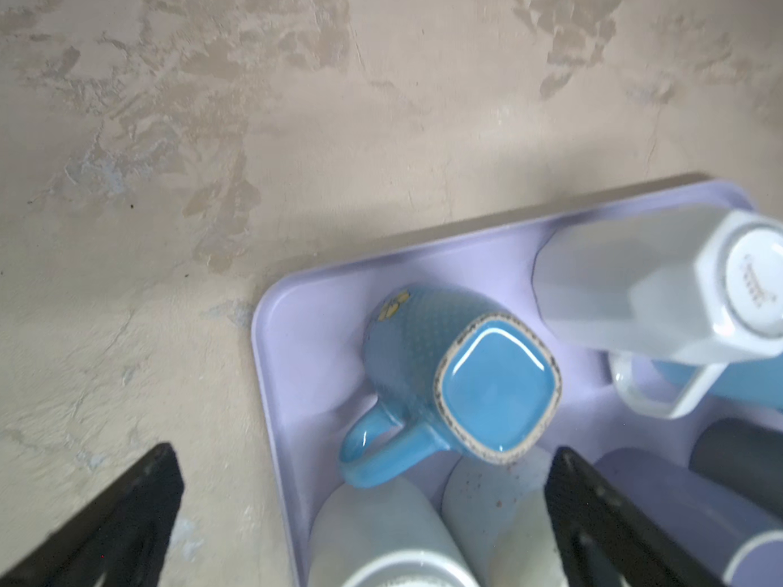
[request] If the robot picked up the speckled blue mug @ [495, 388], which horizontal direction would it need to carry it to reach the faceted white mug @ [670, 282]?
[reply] right
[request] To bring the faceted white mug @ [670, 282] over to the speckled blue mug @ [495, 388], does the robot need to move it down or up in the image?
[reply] down
